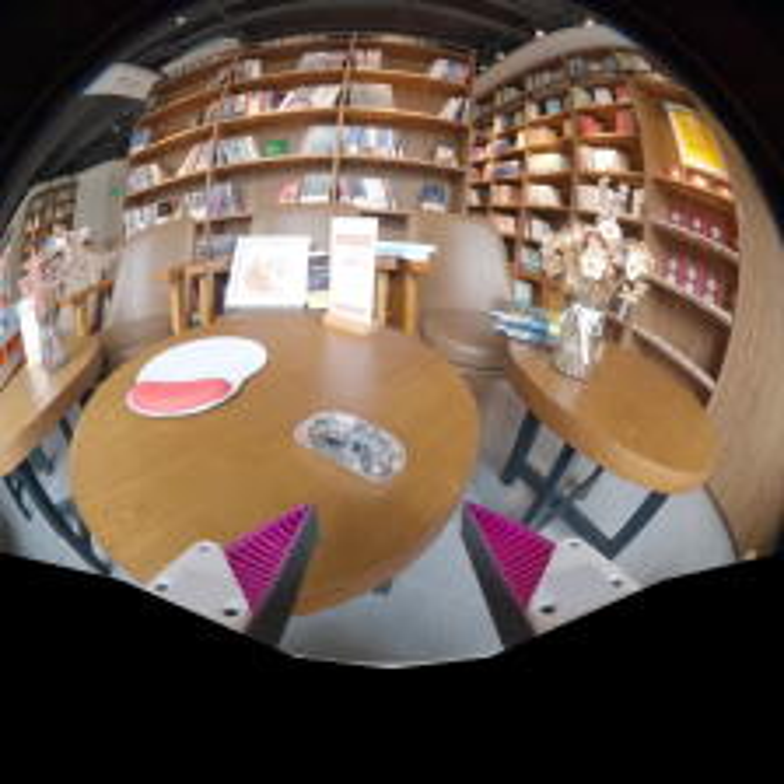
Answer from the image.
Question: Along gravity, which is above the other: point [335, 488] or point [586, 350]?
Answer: Point [586, 350].

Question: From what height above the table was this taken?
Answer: About 213 mm.

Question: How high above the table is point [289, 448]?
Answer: About 0 mm.

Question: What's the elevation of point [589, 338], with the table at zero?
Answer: About 84 mm.

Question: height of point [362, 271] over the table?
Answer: About 120 mm.

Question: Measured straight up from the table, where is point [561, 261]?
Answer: About 203 mm.

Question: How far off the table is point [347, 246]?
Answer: About 163 mm.

